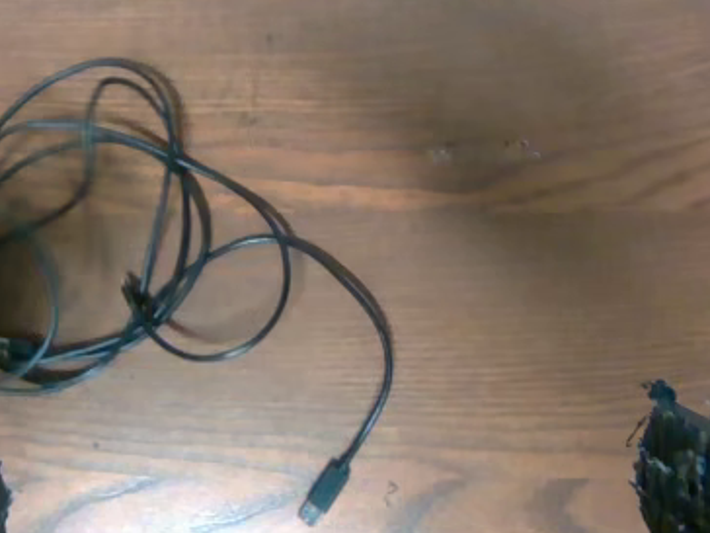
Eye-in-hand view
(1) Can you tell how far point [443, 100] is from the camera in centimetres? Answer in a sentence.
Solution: Point [443, 100] appears at a camera distance of 47.4 cm.
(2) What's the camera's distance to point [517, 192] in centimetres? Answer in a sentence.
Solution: The scene depth at point [517, 192] is 46.0 cm.
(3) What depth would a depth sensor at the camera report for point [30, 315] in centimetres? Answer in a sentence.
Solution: Seen from the camera, point [30, 315] lies at a depth of 42.1 cm.
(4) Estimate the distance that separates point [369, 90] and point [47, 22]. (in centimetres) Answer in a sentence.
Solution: The 3D distance between point [369, 90] and point [47, 22] comes to 25.8 cm.
